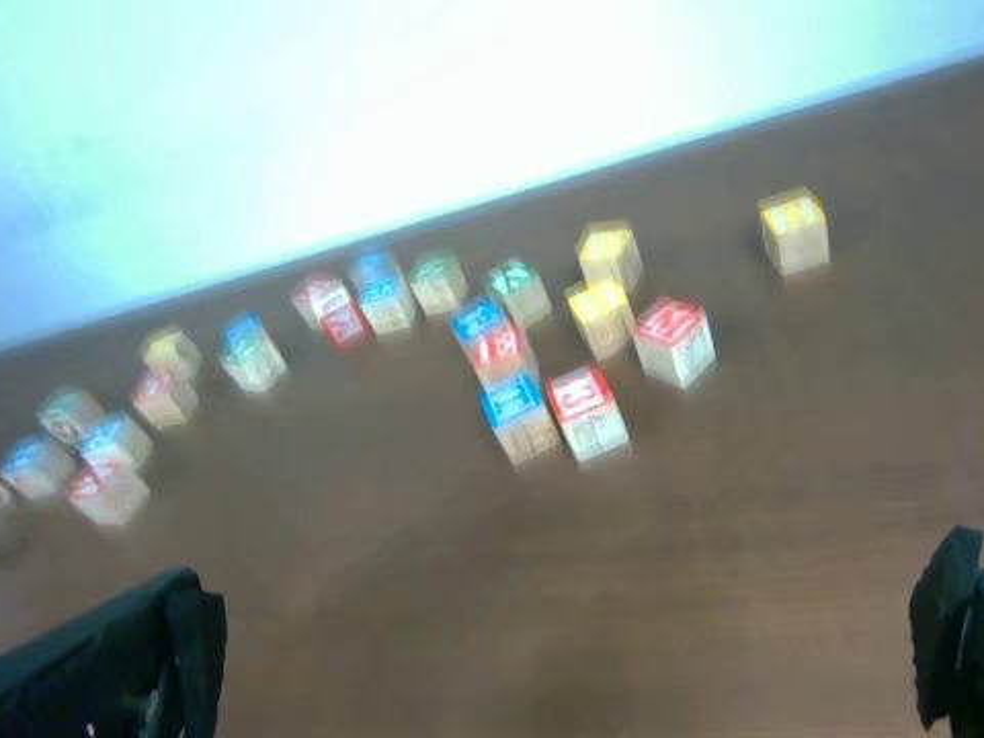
What's the minimum gripper opening that fits around the block at 671,337? (in meters) Number only.
Answer:
0.039
Is the block at 671,337 nearer to the camera than the blue-faced cube at 37,468, or the other way round?
Answer:
block
Give an estimate of the distance between the block at 671,337 and the blue-faced cube at 37,468. (in meters) Number only.
Answer:
0.491
